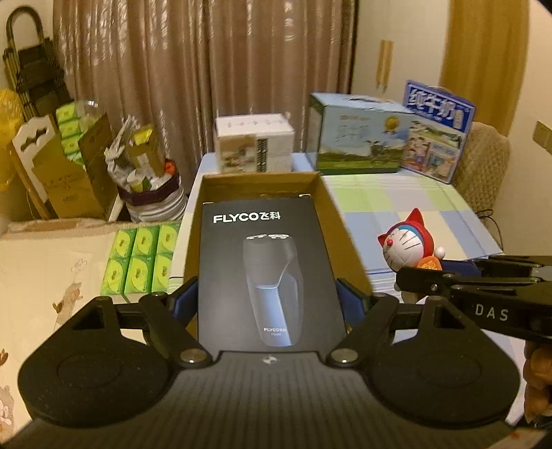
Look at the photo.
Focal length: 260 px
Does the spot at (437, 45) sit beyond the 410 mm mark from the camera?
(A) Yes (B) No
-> A
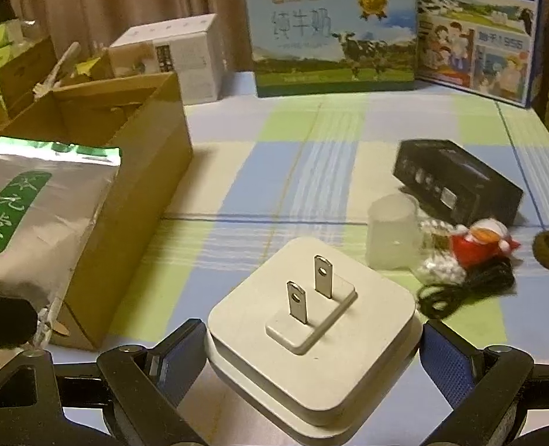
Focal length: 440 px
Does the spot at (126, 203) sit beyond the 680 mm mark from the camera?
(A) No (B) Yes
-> A
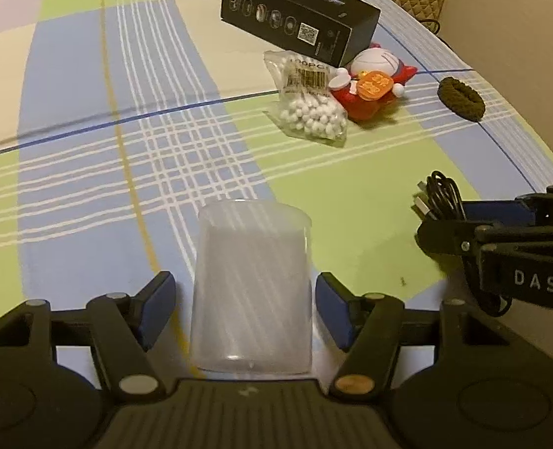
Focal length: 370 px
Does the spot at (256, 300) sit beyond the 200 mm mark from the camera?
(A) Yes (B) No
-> B
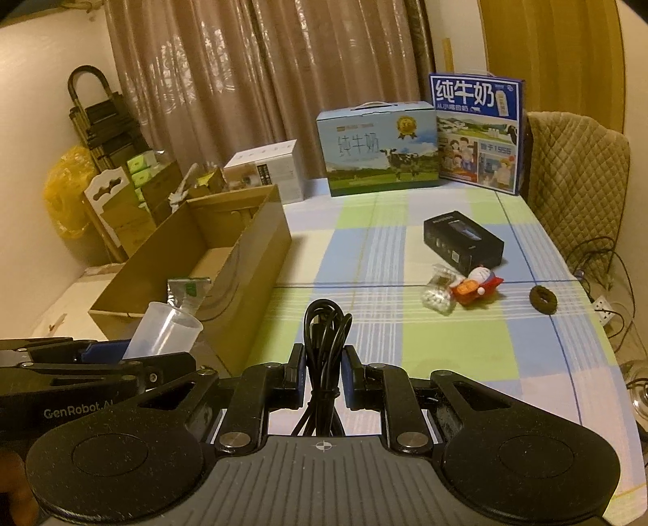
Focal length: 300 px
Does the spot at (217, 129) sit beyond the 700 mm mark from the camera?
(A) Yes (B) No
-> A
